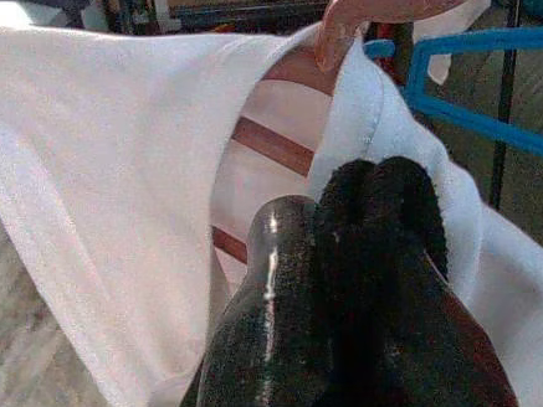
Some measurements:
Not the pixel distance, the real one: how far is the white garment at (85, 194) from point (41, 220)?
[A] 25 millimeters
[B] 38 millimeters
A
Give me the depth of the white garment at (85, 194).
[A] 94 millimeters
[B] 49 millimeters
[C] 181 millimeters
C
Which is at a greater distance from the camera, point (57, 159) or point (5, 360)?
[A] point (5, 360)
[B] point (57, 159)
A
